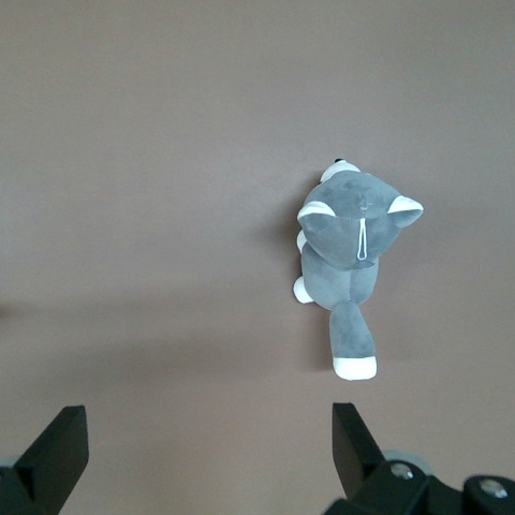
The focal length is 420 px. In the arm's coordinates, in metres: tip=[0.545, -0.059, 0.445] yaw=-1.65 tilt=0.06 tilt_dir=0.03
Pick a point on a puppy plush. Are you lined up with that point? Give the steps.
Puppy plush: at (353, 215)
Where the gripper would land: (229, 282)
Gap right in the picture ≈ 0.139 m
Gap up in the picture ≈ 0.090 m
Picture right, in the arm's axes = (cos(yaw), sin(yaw)) = (cos(-1.65), sin(-1.65)) = (-0.079, -0.997)
Picture up, in the arm's axes = (-sin(yaw), cos(yaw)) = (0.997, -0.079)
Move = gap right · picture right + gap up · picture up = 0.139 · (-0.079, -0.997) + 0.090 · (0.997, -0.079) = (0.079, -0.146) m
Target = tip + move = (0.545, -0.059) + (0.079, -0.146) = (0.624, -0.205) m
Length of the move = √(0.079² + (-0.146)²) = 0.166 m
Lined up (within 0.02 m)? 0.166 ≥ 0.02, so no
